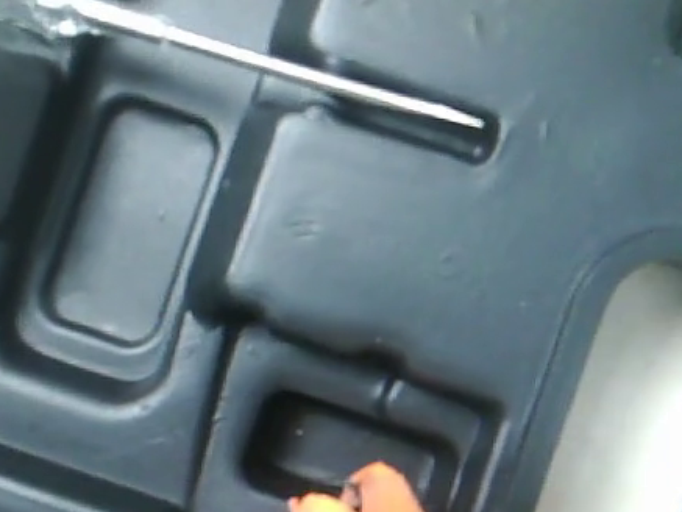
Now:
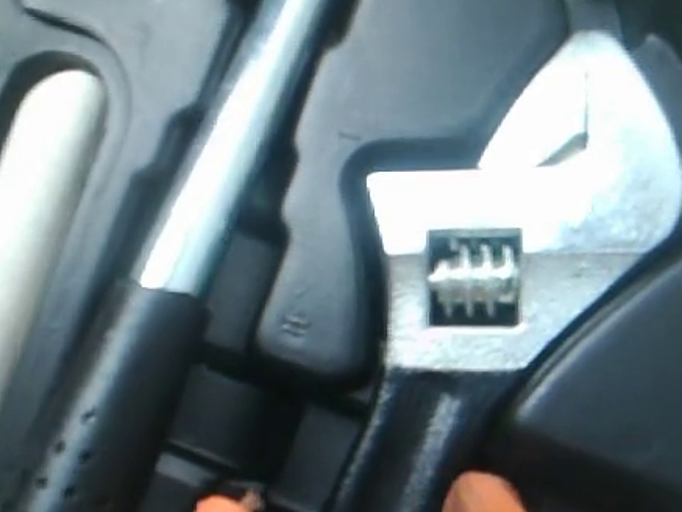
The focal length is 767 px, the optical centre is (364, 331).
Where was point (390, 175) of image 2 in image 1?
out of view
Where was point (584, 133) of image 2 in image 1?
out of view
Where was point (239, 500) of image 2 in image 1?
on the gripper
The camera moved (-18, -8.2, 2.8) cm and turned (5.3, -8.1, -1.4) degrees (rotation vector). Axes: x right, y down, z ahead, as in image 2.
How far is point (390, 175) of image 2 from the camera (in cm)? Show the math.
Match in image 1: out of view, so can't triangulate
Depth ≈ 12.8 cm
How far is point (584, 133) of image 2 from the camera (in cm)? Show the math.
Match in image 1: out of view, so can't triangulate
Depth ≈ 12.3 cm
